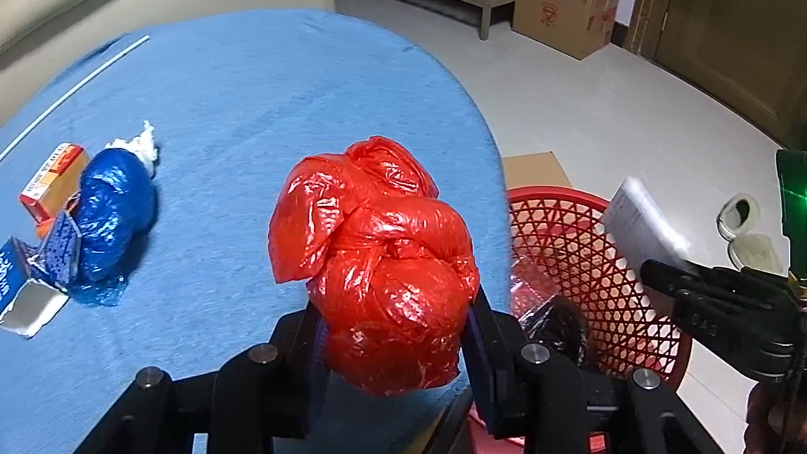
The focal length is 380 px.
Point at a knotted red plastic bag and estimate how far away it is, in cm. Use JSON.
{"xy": [376, 268], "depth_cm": 9.7}
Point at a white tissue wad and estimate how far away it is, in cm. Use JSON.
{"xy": [143, 140], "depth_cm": 31.0}
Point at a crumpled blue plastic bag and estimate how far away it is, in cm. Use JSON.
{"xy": [112, 218], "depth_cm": 21.9}
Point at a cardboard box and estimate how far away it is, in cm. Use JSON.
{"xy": [566, 7], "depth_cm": 164.8}
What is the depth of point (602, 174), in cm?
117.3
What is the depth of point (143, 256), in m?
0.26
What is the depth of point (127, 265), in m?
0.25
